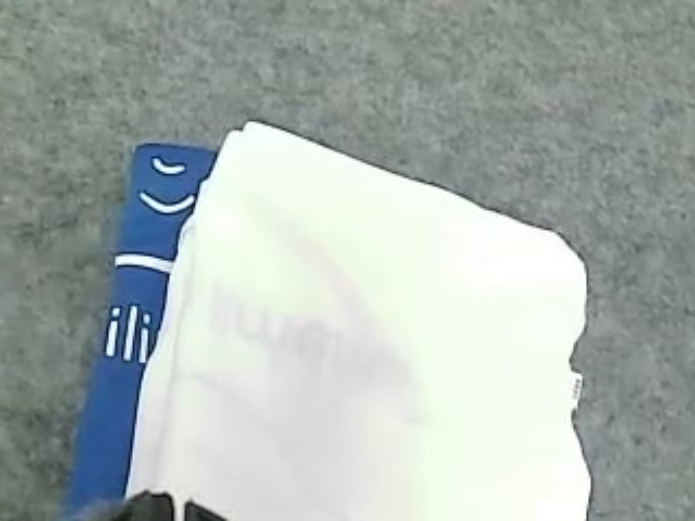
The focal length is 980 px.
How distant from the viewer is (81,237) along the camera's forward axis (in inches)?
14.10

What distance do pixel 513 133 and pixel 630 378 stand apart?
122mm

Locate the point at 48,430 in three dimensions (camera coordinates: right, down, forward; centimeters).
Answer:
(-10.3, 5.9, 32.7)

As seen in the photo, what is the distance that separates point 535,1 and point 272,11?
140 millimetres

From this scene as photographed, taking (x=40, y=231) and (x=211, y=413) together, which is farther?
(x=40, y=231)

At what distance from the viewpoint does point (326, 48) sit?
439 millimetres

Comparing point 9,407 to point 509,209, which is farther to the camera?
point 509,209

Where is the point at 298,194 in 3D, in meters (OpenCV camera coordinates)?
(-0.017, -0.022, 0.336)

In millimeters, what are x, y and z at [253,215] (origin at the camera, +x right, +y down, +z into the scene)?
(-32, -15, 331)

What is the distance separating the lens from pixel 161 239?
34.5 cm

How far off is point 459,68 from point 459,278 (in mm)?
162

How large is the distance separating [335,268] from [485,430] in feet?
0.236

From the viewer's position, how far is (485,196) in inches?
17.53

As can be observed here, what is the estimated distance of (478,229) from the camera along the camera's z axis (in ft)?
1.124

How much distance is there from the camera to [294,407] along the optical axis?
1.011 ft

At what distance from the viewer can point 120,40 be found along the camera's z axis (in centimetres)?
39.7

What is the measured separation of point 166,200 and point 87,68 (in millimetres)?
74

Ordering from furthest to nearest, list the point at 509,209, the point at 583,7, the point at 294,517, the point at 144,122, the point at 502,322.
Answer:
the point at 583,7, the point at 509,209, the point at 144,122, the point at 502,322, the point at 294,517

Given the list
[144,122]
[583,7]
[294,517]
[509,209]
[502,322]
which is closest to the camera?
[294,517]

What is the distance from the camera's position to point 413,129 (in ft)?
1.451

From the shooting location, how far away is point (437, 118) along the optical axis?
0.450 metres

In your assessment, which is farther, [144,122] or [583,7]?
[583,7]

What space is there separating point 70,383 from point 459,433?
0.445 feet
